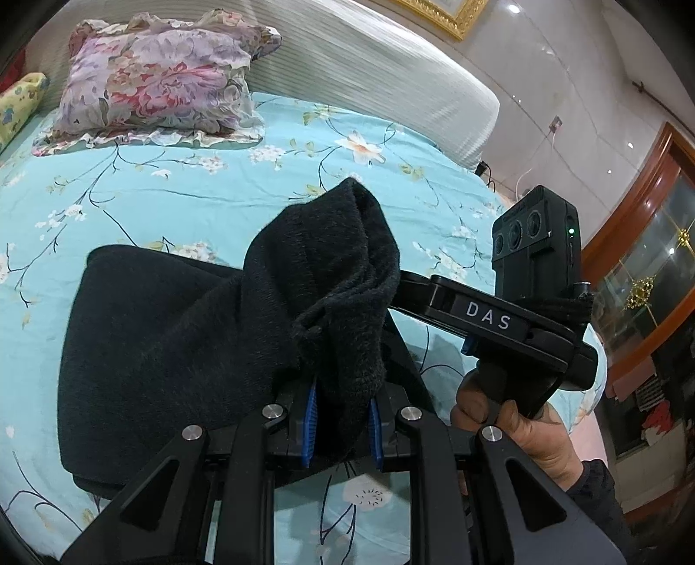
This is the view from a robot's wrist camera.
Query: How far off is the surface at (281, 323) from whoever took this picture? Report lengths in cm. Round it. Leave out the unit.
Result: 10
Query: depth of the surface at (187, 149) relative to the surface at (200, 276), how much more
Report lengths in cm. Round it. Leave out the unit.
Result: 18
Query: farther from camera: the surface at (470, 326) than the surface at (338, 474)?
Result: No.
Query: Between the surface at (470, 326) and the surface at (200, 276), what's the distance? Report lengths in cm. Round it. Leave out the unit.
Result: 13
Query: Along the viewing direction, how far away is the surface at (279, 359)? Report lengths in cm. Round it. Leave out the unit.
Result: 10
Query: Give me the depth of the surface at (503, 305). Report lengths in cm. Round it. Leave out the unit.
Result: 9
